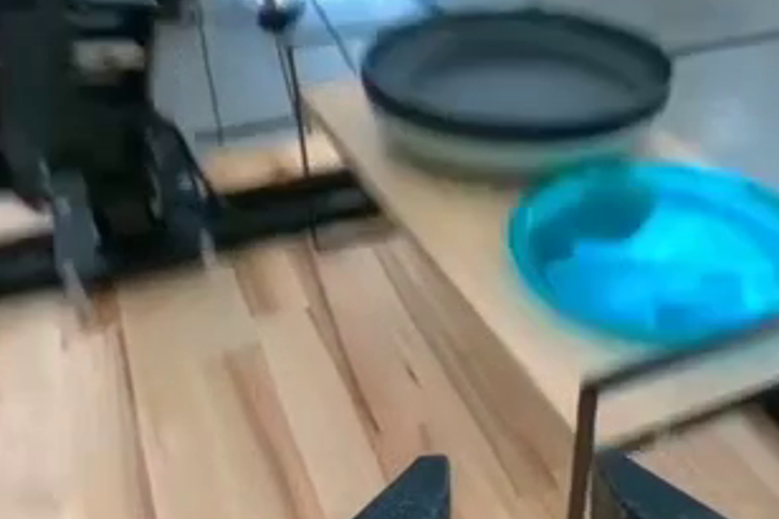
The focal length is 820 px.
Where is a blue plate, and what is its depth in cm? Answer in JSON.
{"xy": [663, 249], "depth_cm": 43.0}
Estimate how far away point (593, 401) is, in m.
0.310
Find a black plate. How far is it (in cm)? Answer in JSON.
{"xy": [512, 74], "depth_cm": 54.1}
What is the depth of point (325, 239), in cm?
71.7
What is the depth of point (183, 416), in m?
0.551
